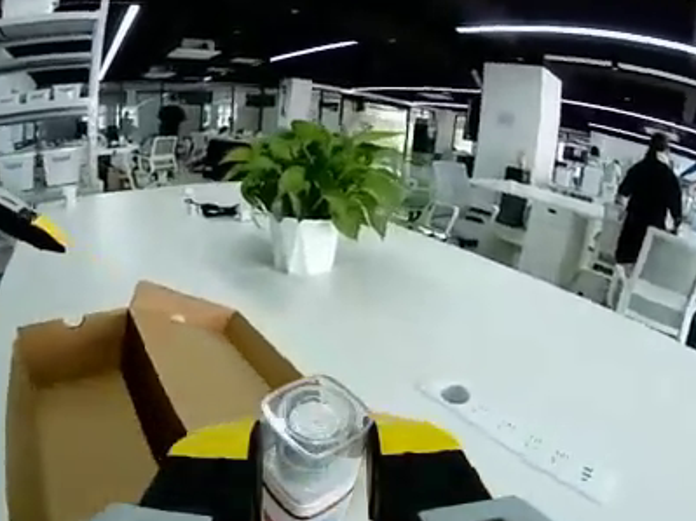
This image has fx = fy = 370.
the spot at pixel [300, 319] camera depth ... 60 cm
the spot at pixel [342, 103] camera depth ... 564 cm
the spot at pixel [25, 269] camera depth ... 62 cm
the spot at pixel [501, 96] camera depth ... 485 cm
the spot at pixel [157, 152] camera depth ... 491 cm
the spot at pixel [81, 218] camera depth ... 103 cm
